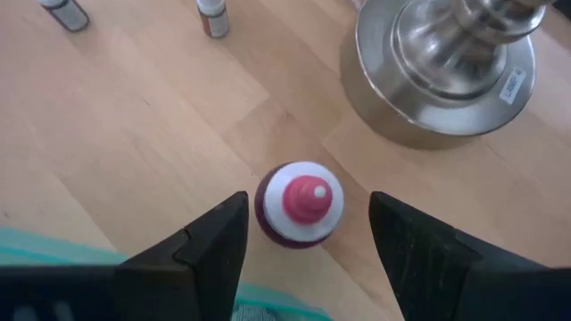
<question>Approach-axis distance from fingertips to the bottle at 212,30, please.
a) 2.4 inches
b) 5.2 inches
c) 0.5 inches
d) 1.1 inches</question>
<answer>b</answer>
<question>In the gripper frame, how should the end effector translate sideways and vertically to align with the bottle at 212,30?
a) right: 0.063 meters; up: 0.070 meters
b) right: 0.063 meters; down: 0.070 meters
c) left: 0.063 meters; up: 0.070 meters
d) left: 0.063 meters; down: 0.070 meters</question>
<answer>c</answer>
